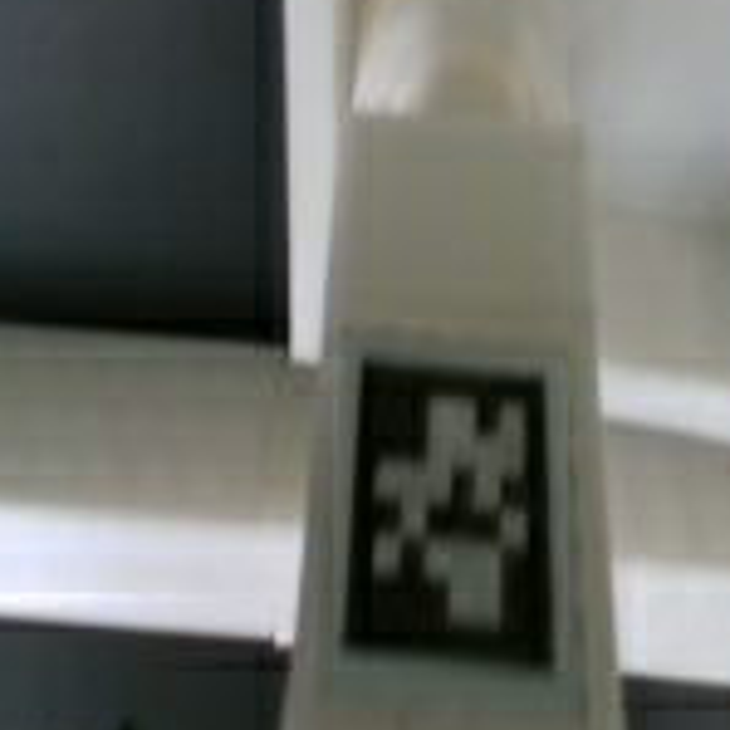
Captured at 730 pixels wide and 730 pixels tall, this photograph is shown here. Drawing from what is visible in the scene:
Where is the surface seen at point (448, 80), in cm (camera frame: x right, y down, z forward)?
(1.1, -2.2, 10.5)

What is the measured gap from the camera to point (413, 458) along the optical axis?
0.261 ft

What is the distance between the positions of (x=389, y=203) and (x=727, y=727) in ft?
0.555

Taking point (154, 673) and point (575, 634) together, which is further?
point (154, 673)

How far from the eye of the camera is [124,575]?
158mm

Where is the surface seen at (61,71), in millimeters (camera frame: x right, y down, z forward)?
(-56, -31, 150)

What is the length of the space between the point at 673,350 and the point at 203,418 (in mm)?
92

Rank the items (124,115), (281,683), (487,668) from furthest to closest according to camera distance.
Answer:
(281,683) > (124,115) > (487,668)

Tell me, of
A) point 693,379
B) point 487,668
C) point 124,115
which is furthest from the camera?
point 124,115

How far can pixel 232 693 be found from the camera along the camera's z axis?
0.226 meters

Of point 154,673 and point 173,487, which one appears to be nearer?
point 173,487

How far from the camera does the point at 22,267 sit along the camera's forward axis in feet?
0.558

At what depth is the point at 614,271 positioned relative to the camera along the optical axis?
0.136m

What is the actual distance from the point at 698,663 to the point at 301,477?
0.082 meters

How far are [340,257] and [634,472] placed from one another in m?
0.085

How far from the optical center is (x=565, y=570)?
2.91 inches

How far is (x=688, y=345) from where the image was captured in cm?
13.1

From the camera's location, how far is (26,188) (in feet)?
0.530

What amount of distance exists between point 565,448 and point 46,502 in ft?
0.368

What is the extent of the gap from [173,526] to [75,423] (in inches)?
1.03

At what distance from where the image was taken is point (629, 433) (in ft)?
0.508

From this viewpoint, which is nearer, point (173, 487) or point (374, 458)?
point (374, 458)

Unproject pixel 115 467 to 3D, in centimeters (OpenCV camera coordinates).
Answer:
(-4.9, 1.2, 15.7)
